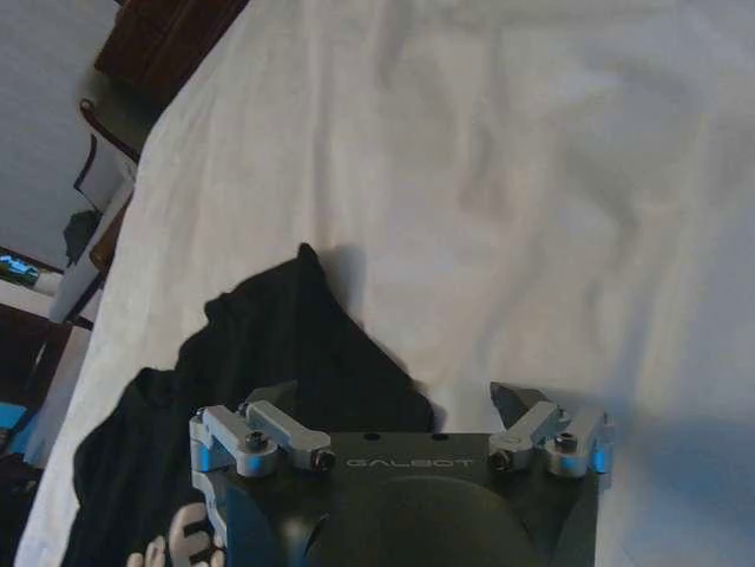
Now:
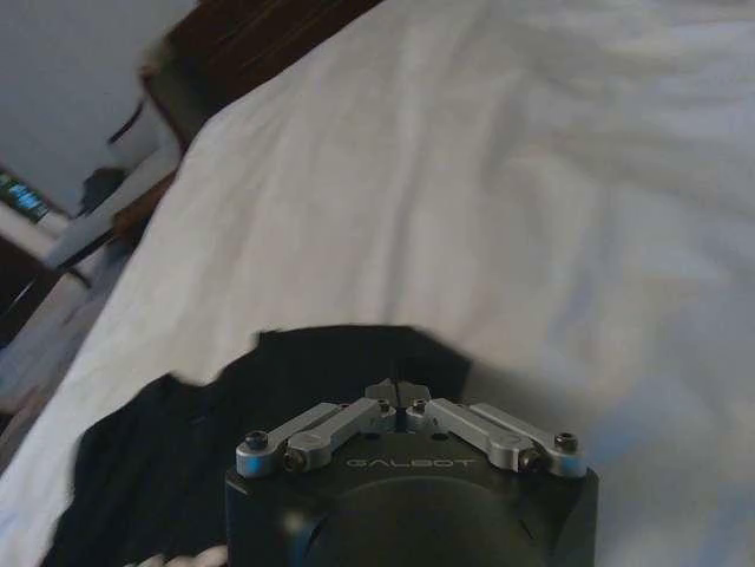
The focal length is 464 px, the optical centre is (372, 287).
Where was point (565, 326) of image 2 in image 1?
[470, 191]
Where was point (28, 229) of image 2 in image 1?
[27, 294]
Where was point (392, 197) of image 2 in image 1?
[307, 134]
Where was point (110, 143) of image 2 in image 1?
[77, 186]
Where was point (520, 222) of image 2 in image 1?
[419, 110]
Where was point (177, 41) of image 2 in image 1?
[107, 66]
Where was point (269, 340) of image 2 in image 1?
[218, 308]
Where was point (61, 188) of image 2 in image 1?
[45, 245]
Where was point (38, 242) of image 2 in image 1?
[38, 303]
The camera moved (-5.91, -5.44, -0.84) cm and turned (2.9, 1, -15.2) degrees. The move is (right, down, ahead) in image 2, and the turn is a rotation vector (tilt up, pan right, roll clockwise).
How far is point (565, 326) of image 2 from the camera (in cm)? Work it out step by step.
Same point in image 1: (470, 191)
Lens distortion: small
With the camera's turn undone = (470, 191) rotated by (-2.9, -1, 15.2) degrees = (479, 243)
Disparity in x = 479 − 565 = -86 px
Pixels from centre = 479 − 372 = 107 px
Depth = (focal length × move right − pixels from centre × move ahead) ÷ disparity = (464 × (-5.91) − 107 × (-0.84)) ÷ (-86) = (-2742.24 − (-89.88)) ÷ (-86) = -2652.36 ÷ (-86) = 30.8 cm
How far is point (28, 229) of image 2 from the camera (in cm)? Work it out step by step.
Same point in image 1: (27, 294)
Lens distortion: small
With the camera's turn undone = (27, 294) rotated by (-2.9, -1, 15.2) degrees = (23, 225)
Disparity in x = 23 − 28 = -5 px, too small to triangulate
Depth by eye ≈ 463.0 cm
